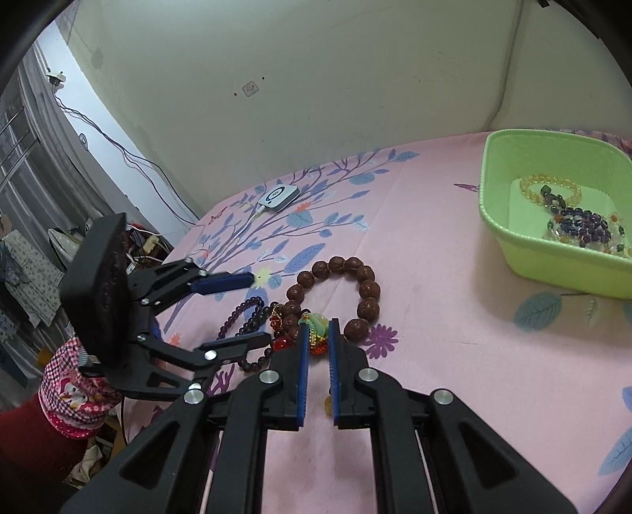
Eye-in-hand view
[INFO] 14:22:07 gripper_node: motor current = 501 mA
Range to the green tray near (489, 198) in cm? Answer in JSON.
Answer:
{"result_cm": 13.3}
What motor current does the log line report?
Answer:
The log line reports a motor current of 501 mA.
What distance is the green bead charm near (318, 322) from the camera at in cm? Answer in JSON.
Answer:
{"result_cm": 13.3}
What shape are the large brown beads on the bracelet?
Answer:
The large brown beads are round.
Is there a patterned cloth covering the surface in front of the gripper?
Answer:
Yes, a cloth with a plant pattern covers the surface.
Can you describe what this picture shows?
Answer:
A black gripper with blue-edged jaws reaches toward beaded bracelets on a pink cloth with plant designs, with a light green container holding more bracelets to the right and a second gripper held by someone on the left.
